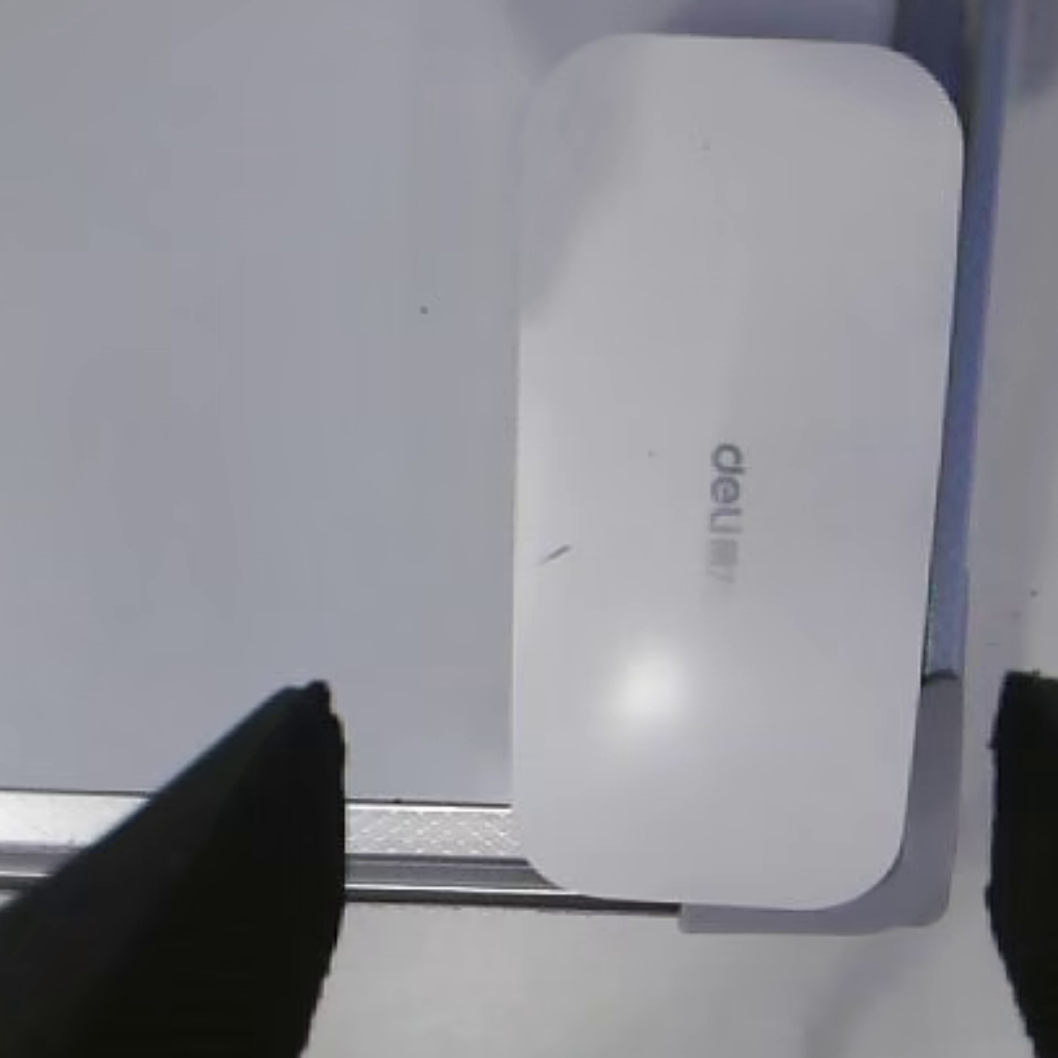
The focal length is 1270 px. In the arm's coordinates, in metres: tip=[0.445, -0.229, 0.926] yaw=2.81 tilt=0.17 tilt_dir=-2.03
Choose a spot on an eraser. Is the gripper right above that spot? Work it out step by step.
Eraser: at (732, 462)
Going straight down, the gripper lands at: (644, 556)
Gap right in the picture ≈ 0.012 m
Gap up in the picture ≈ 0.014 m
Picture right, in the arm's axes = (cos(yaw), sin(yaw)) = (cos(2.81), sin(2.81)) = (-0.946, 0.326)
Picture up, in the arm's axes = (-sin(yaw), cos(yaw)) = (-0.326, -0.946)
Move = gap right × picture right + gap up × picture up = 0.012 × (-0.946, 0.326) + 0.014 × (-0.326, -0.946) = (-0.016, -0.009) m
Goal = tip + move = (0.445, -0.229) + (-0.016, -0.009) = (0.429, -0.238) m
Distance to move = √((-0.016)² + (-0.009)²) = 0.018 m
Lined up (within 0.02 m)? 0.018 < 0.02, so yes
